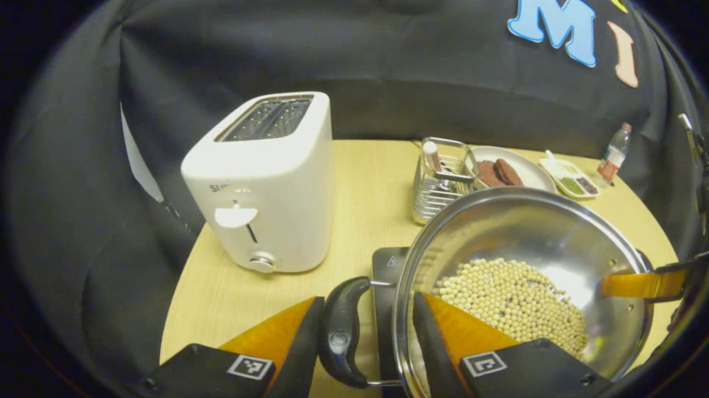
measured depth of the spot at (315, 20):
352 mm
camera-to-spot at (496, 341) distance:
77 mm
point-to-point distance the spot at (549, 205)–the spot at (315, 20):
534 mm
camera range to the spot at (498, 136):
543 mm
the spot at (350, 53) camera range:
412 mm
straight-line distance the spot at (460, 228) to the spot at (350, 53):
438 mm
